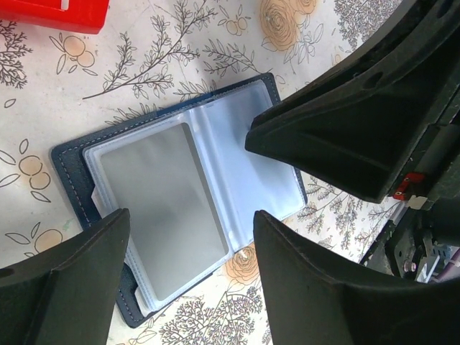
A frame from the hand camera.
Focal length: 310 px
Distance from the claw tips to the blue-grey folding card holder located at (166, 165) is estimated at 3 cm.
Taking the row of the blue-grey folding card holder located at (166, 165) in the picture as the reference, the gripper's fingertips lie below it.
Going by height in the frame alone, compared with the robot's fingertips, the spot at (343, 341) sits lower.
